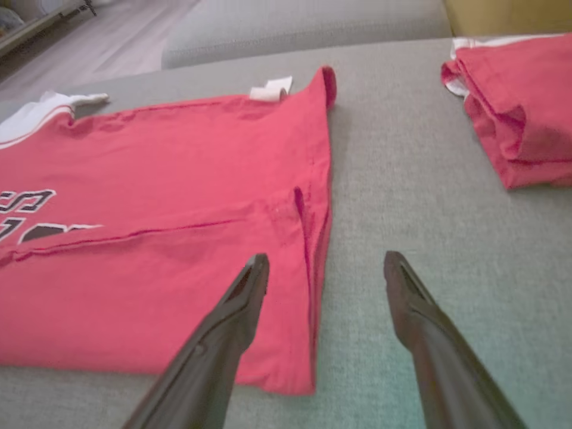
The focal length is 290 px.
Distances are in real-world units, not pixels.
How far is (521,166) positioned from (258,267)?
157 mm

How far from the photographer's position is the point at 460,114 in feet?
0.69

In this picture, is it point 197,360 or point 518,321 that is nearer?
point 197,360

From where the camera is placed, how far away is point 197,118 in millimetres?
273

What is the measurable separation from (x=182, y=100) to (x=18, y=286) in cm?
20.6

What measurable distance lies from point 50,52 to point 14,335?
2.69 meters

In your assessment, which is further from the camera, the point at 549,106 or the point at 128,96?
the point at 128,96

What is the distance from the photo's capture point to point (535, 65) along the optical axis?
0.17m

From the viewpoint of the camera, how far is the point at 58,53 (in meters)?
2.08

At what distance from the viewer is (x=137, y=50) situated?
1763 millimetres

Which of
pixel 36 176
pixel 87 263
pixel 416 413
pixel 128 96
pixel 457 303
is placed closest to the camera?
pixel 416 413

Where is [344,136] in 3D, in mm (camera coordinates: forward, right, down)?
(219, 43, -58)

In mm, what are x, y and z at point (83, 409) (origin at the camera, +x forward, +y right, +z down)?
(148, -102, 98)

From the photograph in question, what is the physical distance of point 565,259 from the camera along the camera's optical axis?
0.13 metres

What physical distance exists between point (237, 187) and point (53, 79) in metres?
2.11

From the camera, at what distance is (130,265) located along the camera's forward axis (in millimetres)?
183

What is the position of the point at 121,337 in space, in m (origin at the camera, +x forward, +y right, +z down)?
(0.157, -0.086, 0.064)

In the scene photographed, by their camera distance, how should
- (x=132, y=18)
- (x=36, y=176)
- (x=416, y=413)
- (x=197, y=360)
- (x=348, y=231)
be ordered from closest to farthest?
(x=197, y=360)
(x=416, y=413)
(x=348, y=231)
(x=36, y=176)
(x=132, y=18)

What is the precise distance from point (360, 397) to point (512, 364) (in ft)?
0.23

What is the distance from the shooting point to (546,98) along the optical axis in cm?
15.2

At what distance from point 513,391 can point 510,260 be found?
6.3 centimetres

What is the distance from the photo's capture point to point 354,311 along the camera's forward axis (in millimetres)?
140

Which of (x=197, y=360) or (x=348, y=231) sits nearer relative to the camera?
(x=197, y=360)
